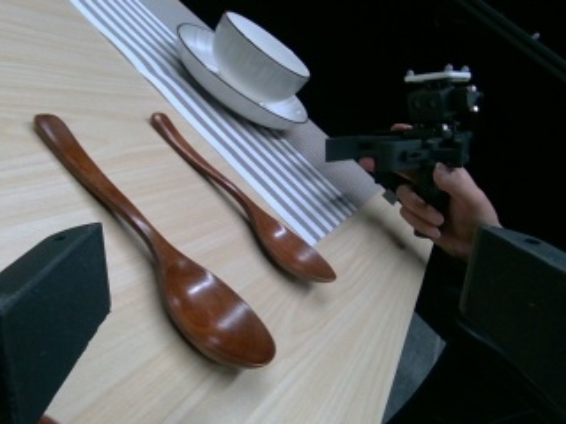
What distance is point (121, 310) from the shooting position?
16.2 cm

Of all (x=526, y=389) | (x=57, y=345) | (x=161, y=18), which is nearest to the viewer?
(x=57, y=345)

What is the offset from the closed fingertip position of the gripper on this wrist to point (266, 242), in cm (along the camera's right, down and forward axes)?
(-1.2, 1.3, 14.3)

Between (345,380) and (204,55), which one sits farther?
(204,55)

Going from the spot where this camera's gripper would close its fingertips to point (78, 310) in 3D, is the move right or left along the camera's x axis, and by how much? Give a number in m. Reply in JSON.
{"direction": "left", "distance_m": 0.039}

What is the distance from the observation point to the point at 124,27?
1.318 feet

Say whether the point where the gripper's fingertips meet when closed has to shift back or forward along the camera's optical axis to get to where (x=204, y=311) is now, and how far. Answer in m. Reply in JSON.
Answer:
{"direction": "forward", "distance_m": 0.059}

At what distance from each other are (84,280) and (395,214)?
49.2cm

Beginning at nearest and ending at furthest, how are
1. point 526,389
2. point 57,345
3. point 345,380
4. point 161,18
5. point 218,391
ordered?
1. point 57,345
2. point 218,391
3. point 345,380
4. point 526,389
5. point 161,18

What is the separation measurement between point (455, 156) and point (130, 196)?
0.27 metres

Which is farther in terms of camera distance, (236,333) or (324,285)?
(324,285)

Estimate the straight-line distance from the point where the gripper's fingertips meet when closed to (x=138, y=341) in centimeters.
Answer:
8.8

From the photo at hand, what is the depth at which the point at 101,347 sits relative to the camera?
0.474ft

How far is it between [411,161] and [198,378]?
242 millimetres

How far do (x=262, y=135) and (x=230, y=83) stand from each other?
0.211ft

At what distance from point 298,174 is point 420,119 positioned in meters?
0.13

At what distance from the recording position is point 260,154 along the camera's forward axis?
0.38 meters

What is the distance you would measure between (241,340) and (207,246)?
0.242ft

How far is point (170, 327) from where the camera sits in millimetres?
172

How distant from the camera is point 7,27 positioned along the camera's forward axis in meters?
0.26

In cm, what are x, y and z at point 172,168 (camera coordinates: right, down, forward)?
(-7.8, -3.1, 26.6)

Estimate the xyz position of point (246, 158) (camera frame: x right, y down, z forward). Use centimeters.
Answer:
(-3.4, -5.0, 35.6)

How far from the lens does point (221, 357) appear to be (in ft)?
0.54

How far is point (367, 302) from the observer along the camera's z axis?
30.3 centimetres

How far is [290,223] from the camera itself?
31.8 centimetres

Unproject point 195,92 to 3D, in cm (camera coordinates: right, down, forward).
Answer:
(-9.1, -12.4, 39.2)

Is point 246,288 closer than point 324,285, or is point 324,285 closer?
point 246,288
